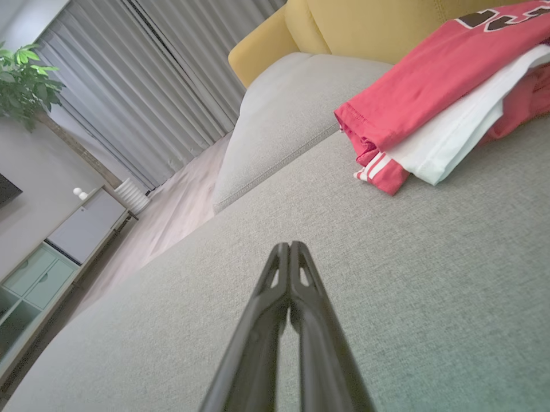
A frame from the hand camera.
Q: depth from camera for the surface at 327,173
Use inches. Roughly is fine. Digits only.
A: 13
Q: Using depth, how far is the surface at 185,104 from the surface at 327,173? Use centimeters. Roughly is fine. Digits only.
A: 370
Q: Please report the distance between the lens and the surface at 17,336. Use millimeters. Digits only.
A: 1715
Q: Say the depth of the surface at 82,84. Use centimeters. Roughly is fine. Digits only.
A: 349
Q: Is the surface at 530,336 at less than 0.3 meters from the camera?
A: yes
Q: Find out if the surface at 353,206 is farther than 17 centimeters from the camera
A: yes
